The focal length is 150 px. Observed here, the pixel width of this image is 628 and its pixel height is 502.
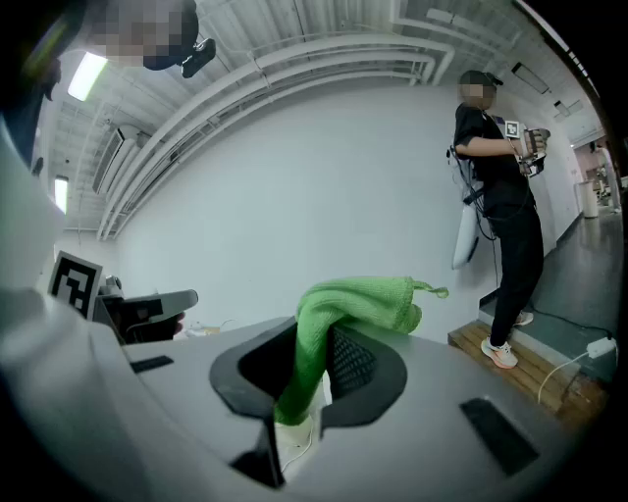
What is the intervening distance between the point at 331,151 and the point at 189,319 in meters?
2.242

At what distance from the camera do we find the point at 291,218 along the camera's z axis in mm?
1088

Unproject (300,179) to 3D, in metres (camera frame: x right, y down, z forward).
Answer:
(-0.095, -0.506, 1.080)

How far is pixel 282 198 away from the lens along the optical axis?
1.106m

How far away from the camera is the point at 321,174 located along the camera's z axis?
1051mm

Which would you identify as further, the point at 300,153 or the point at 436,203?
the point at 300,153

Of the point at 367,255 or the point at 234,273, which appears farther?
the point at 234,273

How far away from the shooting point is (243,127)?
1.205 meters

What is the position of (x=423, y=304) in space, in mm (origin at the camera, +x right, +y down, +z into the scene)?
(792, 423, 882)

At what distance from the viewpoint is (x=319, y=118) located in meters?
1.059

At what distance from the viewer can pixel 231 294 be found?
1.192 metres

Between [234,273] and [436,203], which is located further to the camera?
[234,273]

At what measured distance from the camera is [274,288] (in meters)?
1.110

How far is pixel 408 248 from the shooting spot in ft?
3.040

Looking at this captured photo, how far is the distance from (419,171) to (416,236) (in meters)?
0.508

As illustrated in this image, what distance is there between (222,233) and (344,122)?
1444mm

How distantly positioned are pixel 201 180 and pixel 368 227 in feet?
5.577
